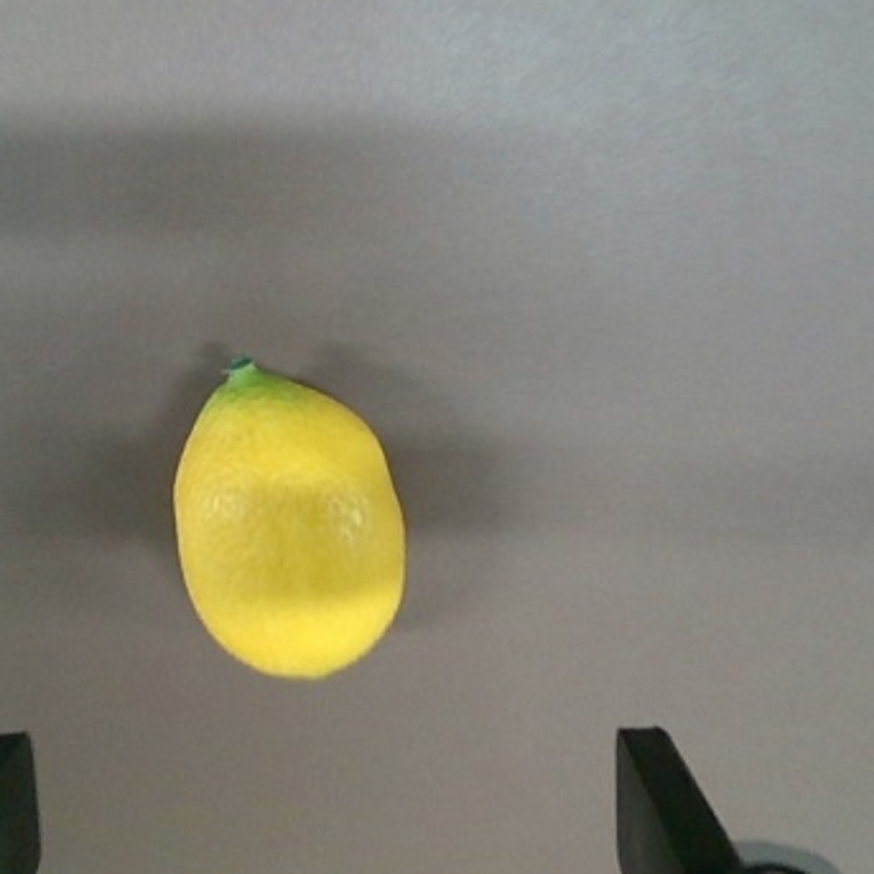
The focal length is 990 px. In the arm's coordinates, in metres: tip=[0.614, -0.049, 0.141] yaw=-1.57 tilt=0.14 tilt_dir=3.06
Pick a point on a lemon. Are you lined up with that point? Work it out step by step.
Lemon: at (289, 513)
Going straight down, the gripper lands at: (350, 543)
Gap right in the image ≈ -0.015 m
Gap up in the image ≈ 0.010 m
Image right, in the arm's axes = (cos(yaw), sin(yaw)) = (cos(-1.57), sin(-1.57)) = (0.001, -1.000)
Image up, in the arm's axes = (-sin(yaw), cos(yaw)) = (1.000, 0.001)
Move = gap right * image right + gap up * image up = -0.015 * (0.001, -1.000) + 0.010 * (1.000, 0.001) = (0.010, 0.015) m
Target = tip + move = (0.614, -0.049) + (0.010, 0.015) = (0.624, -0.034) m
Length of the move = sqrt(0.010^2 + 0.015^2) = 0.018 m
Lined up (within 0.02 m)? 0.018 < 0.02, so yes
